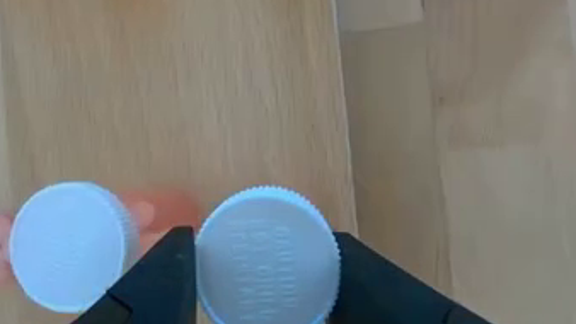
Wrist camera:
Give me the range from the camera to point (370, 237). [centimetres] A rough figure will do. Return JSON.
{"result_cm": 21}
Based on this photo, what's the distance between point (370, 237) and point (266, 246) (centimetres)? A rough figure will do. Return JSON.
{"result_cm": 12}
How far is point (16, 89) to point (317, 244) (centimetres)? A rough figure will do. Return JSON.
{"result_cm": 13}
So how far is point (493, 125) from point (506, 316) (centimetres)? A rough figure will do. Return JSON.
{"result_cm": 7}
